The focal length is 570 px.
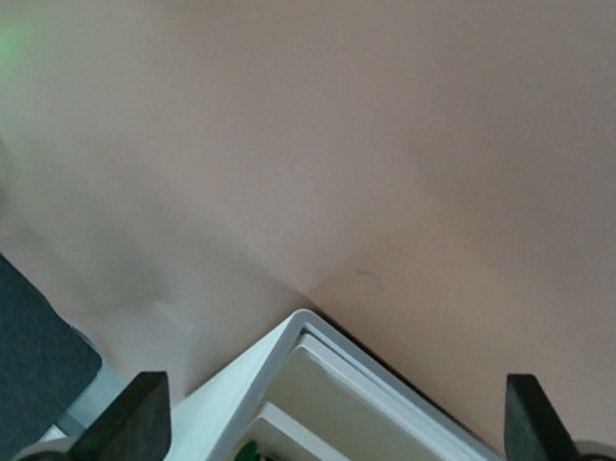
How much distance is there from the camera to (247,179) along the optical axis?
418 mm

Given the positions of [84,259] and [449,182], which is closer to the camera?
[449,182]

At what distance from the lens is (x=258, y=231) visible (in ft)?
1.488

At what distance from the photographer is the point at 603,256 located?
1.023 ft

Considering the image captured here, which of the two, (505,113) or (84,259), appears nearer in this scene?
(505,113)

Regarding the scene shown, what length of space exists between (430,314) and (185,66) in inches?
9.61

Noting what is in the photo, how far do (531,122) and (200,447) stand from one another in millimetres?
324

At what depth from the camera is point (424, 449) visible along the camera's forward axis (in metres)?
0.513

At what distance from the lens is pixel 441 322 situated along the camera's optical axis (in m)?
0.420

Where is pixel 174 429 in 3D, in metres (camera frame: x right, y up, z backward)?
(-0.134, -0.202, -0.614)

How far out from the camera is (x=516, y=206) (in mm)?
318

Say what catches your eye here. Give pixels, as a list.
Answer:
- cabinet [340, 419]

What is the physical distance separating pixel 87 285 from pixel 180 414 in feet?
0.580

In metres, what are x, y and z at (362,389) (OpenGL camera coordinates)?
(0.046, -0.131, -0.479)

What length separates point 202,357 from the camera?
65.5 cm

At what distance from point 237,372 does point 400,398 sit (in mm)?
143

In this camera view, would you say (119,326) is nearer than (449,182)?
No

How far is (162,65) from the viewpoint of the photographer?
1.250 ft
